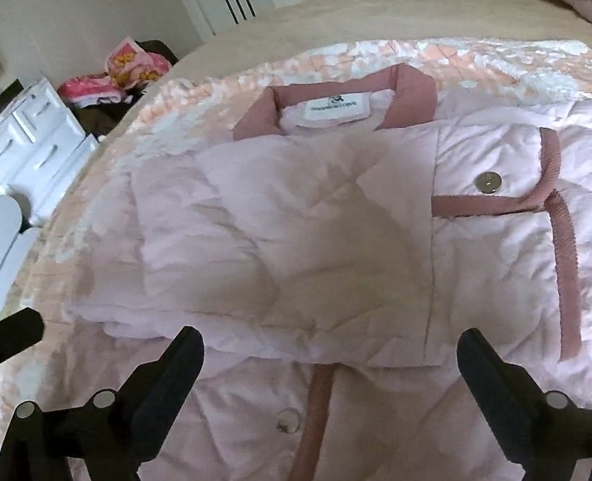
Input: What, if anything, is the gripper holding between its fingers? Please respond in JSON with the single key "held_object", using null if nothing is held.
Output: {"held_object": null}
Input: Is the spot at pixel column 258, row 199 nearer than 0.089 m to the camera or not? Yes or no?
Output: no
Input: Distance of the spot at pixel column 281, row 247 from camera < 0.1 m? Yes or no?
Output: no
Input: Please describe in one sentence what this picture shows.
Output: A pale pink quilted garment with darker pink trim lies folded on a bed with a patterned cover, with black gripper fingers visible at the lower edge and white drawers in the background.
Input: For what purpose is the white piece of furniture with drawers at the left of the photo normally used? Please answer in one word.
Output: Storage
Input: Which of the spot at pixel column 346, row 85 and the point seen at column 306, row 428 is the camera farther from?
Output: the spot at pixel column 346, row 85
